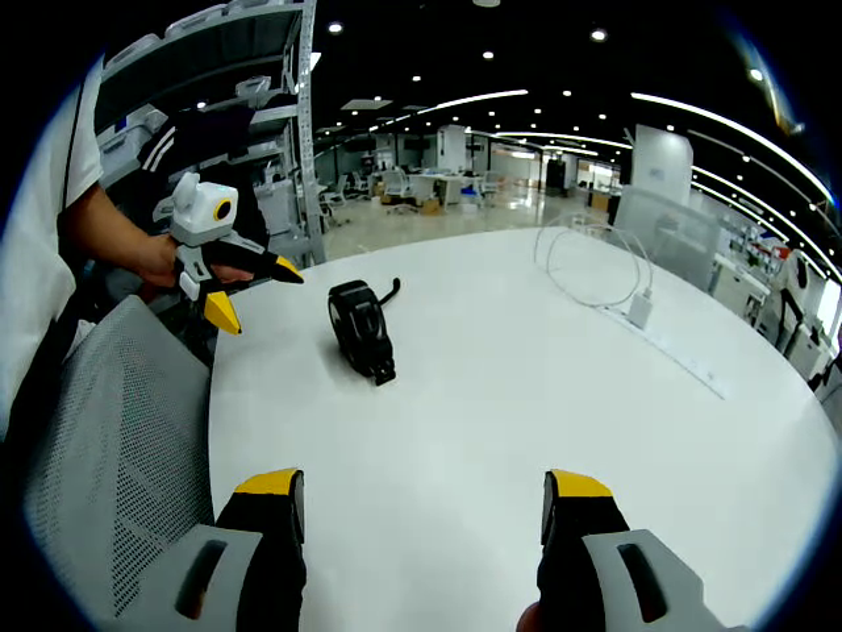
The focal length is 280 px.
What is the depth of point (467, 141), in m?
4.723
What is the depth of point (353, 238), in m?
3.133
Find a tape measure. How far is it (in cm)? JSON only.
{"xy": [362, 328], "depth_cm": 26.7}
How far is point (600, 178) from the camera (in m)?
4.303
